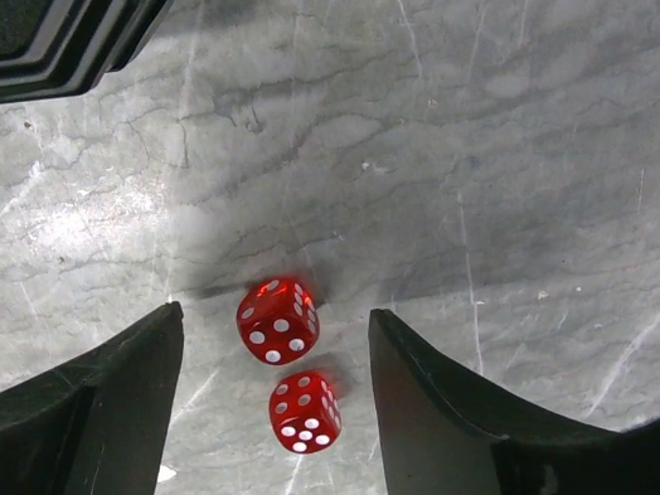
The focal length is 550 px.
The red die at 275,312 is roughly 0.021m across.
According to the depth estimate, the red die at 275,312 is 0.143m from the camera.
